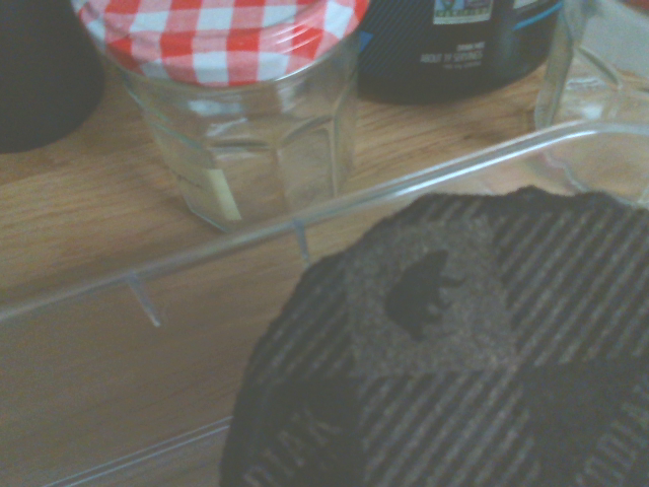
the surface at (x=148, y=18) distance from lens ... 18.4 cm
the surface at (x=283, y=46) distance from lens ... 18.4 cm
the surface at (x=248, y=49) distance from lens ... 18.2 cm
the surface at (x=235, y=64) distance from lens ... 18.3 cm
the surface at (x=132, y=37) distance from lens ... 18.4 cm
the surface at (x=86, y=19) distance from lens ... 18.9 cm
